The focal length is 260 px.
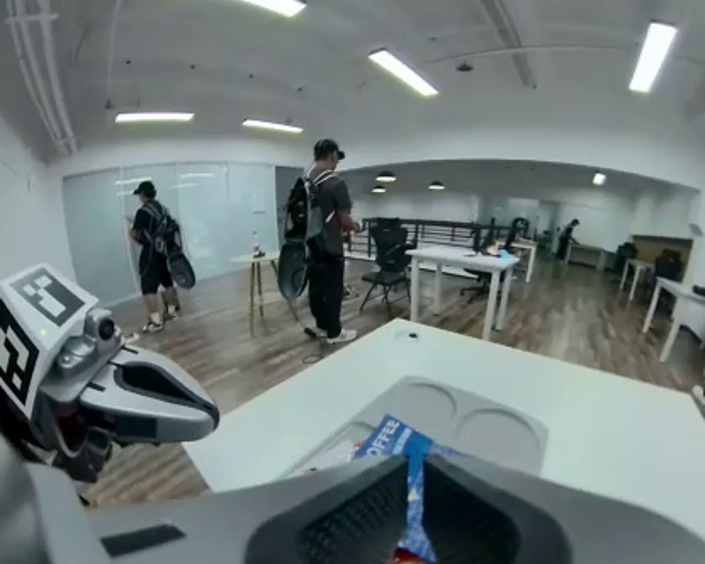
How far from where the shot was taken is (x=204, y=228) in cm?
482.4

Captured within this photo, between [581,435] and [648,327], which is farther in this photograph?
[648,327]

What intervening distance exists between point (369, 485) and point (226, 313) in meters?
3.380

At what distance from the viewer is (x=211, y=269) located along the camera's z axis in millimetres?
4969

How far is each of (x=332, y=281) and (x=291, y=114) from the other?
487.1cm

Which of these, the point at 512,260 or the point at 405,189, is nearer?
the point at 512,260

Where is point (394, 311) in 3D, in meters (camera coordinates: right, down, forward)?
(0.462, 0.325, 2.800)

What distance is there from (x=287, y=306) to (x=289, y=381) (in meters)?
2.769

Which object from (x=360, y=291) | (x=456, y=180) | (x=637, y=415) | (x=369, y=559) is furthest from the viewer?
(x=456, y=180)

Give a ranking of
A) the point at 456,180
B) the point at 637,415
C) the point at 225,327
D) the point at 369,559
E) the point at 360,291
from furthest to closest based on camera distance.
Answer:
the point at 456,180, the point at 360,291, the point at 225,327, the point at 637,415, the point at 369,559

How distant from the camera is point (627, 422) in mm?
228

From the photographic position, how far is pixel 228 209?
507.7 cm

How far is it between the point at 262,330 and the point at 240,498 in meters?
2.686

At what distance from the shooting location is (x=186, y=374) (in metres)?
0.215

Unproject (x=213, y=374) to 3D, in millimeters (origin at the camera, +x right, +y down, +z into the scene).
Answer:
(-1084, 655, 1841)

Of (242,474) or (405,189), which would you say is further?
(405,189)

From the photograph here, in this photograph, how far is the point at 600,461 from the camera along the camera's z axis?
0.188 metres

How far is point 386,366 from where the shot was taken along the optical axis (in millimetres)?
498

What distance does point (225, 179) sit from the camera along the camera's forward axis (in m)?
4.955

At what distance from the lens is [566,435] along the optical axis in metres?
0.249

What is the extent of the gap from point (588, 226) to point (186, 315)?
7.071m

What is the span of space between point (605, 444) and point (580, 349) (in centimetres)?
233.3

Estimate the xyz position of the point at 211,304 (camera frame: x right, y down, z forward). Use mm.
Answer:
(-1917, 259, 3435)
